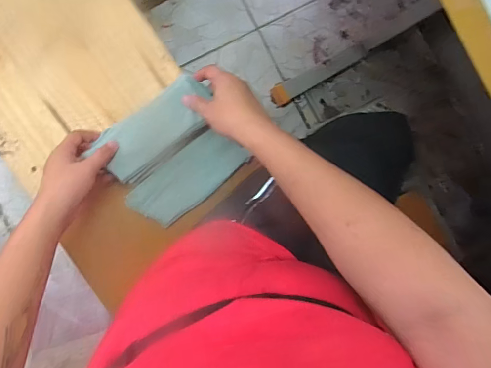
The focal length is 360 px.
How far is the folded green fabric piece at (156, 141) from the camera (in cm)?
50.7
